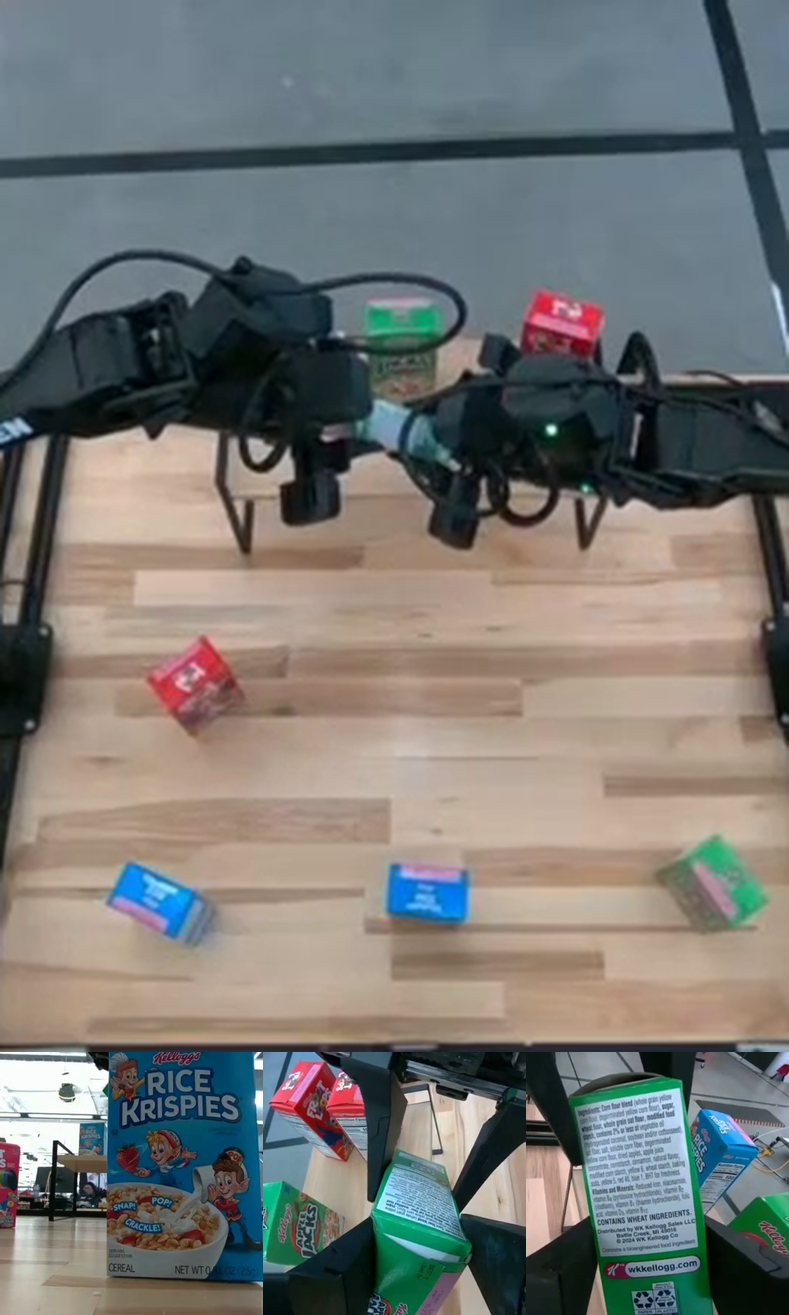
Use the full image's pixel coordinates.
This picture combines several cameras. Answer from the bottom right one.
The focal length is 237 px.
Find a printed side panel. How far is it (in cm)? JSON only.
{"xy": [636, 1198], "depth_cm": 8.4}
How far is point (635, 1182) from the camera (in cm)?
8.4
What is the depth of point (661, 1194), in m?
0.084
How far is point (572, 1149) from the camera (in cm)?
8.4
